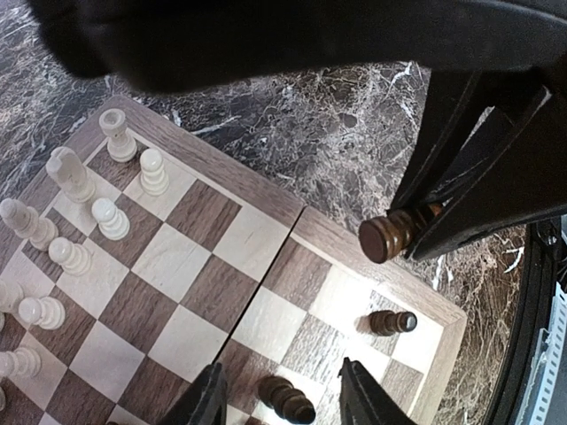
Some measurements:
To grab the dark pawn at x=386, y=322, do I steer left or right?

right

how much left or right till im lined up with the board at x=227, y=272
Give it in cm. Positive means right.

-2.7

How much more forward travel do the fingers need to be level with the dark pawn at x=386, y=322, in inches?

2.0

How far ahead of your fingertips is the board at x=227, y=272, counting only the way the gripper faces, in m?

0.062

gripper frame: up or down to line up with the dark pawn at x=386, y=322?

down

